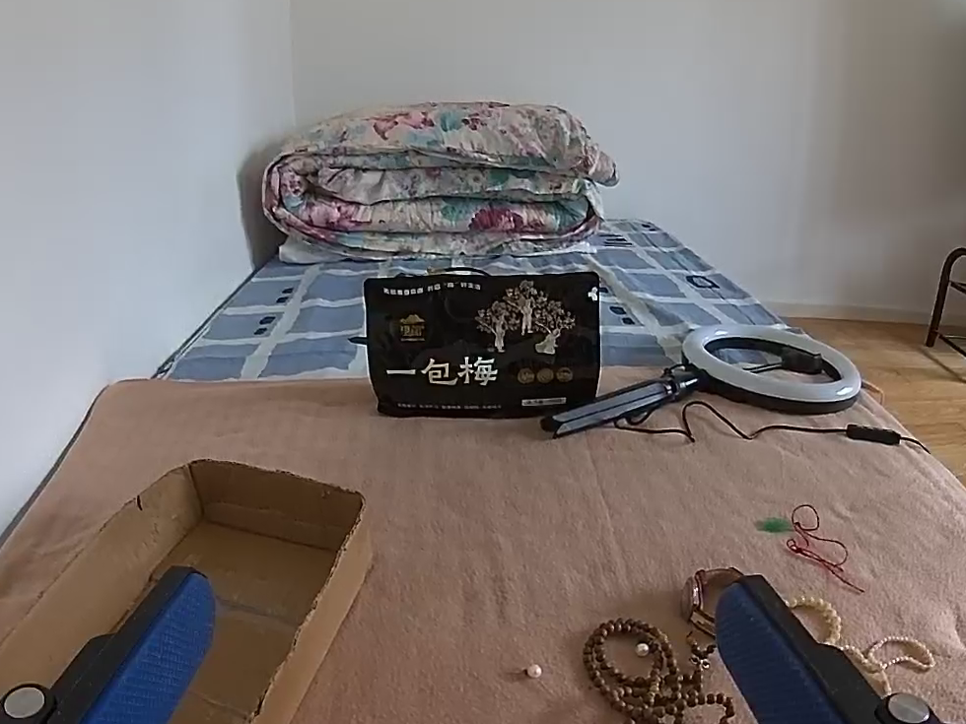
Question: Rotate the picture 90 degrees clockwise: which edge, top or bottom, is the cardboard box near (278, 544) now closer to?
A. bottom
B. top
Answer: B.

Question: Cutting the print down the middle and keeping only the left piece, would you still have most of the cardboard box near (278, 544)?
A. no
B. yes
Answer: B.

